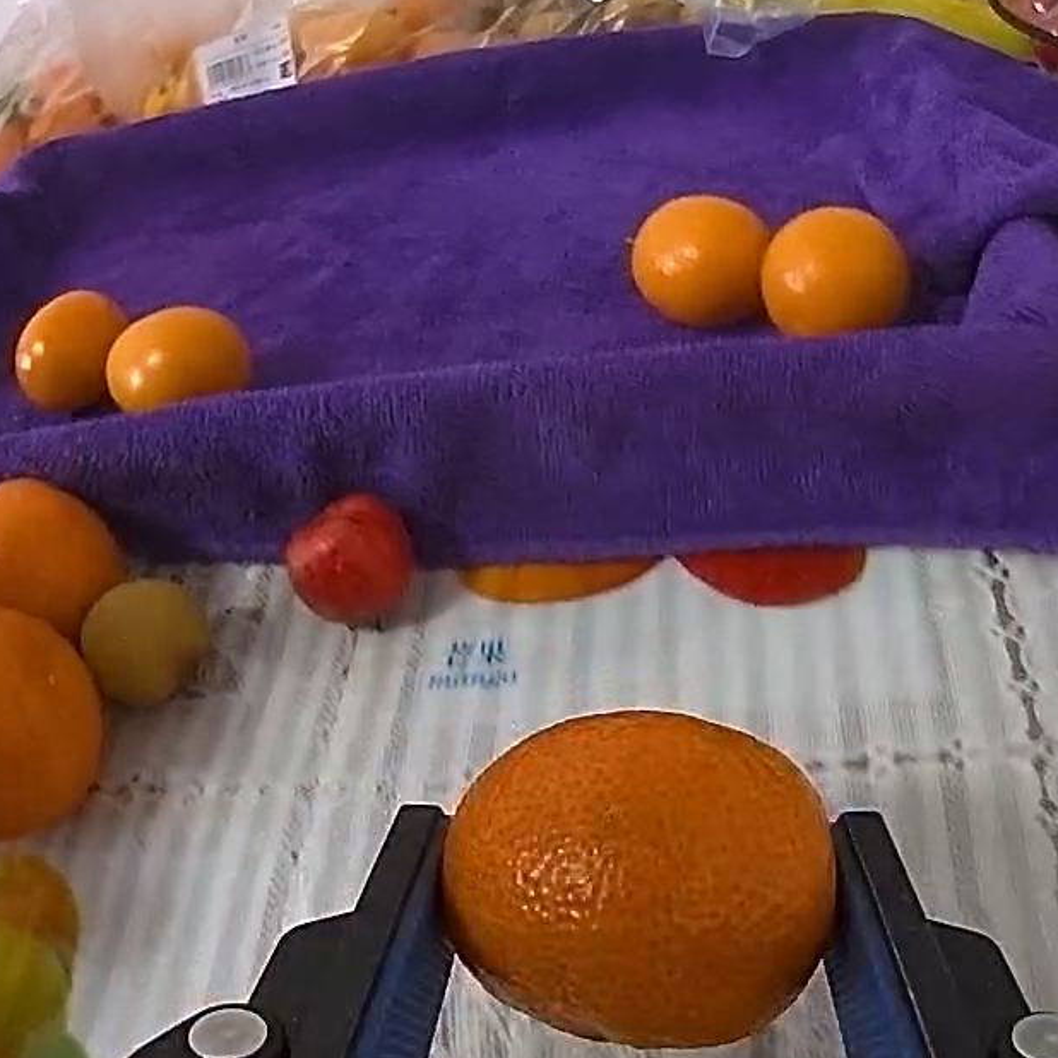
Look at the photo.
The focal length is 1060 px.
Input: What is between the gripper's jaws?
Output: An orange citrus fruit is between the gripper's jaws.
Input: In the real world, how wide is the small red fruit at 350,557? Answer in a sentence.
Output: From the image, the width of the small red fruit at 350,557 is estimated at 1 inch.
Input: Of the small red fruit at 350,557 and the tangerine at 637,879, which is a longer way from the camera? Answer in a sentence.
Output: Depth comparison of the small red fruit at 350,557 and the tangerine at 637,879: the farther is the small red fruit.
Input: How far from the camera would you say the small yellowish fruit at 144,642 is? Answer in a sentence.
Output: In camera coordinates, the small yellowish fruit at 144,642 has a depth of 7 inches.
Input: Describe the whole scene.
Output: A gripper holds an orange citrus fruit above a white patterned surface. Behind it, four shiny orange fruits rest on a purple towel, and a small red fruit sits in front of the towel. More orange, yellowish and green fruits are along the left edge, and clear plastic bags are at the back.
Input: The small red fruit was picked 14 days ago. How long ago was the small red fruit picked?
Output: The small red fruit was picked 14 days ago.
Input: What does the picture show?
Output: The picture shows a gripper grasping an orange fruit, with a purple towel and other fruits around it.
